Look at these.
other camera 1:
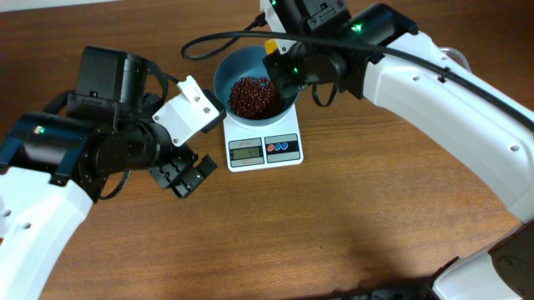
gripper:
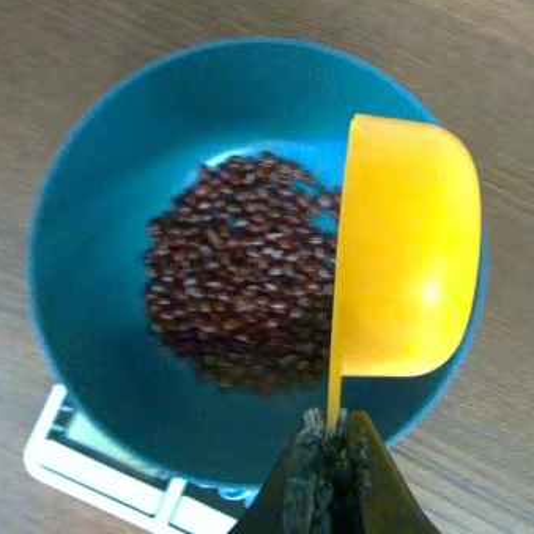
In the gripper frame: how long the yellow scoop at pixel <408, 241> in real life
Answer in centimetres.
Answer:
5.3 centimeters
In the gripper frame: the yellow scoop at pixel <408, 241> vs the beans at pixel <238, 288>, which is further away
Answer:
The beans
